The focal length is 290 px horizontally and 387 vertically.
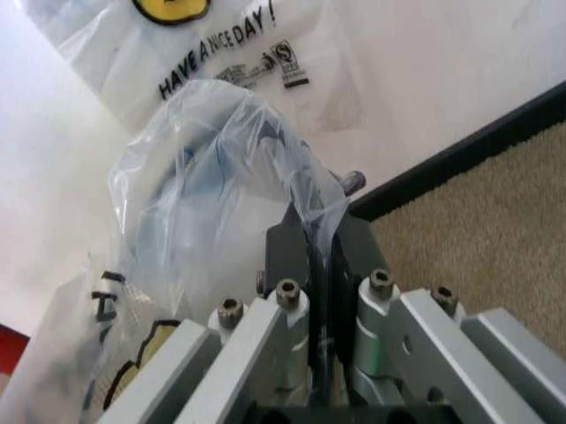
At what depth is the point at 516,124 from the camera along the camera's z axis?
413 millimetres

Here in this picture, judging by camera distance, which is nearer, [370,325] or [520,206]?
[370,325]

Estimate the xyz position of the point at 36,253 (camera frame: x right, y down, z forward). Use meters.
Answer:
(-0.474, 0.059, 0.557)

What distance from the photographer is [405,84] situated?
0.385 m

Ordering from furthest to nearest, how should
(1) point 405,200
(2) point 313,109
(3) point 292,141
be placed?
(1) point 405,200
(2) point 313,109
(3) point 292,141

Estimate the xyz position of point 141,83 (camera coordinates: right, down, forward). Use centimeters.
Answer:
(-17.3, -12.4, 36.2)

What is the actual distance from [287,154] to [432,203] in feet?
1.365

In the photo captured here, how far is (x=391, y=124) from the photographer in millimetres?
421

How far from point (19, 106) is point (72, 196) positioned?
12.6 cm

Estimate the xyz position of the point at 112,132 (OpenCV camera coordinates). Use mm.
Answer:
(-241, -89, 415)

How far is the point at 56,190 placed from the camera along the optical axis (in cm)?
47.1

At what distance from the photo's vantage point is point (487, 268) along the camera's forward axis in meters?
0.390

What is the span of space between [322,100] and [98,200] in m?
0.402

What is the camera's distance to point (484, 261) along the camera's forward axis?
15.59 inches

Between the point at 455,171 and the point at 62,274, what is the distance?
762mm

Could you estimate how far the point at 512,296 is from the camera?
0.361 m

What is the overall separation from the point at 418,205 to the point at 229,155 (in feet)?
1.381

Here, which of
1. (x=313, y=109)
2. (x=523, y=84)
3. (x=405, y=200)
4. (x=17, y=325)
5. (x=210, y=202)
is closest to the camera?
(x=210, y=202)

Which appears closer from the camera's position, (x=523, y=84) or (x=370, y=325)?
(x=370, y=325)

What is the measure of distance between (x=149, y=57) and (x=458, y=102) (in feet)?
1.359

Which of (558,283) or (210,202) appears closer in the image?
(210,202)

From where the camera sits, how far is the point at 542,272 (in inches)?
13.96

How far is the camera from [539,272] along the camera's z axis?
35.7cm
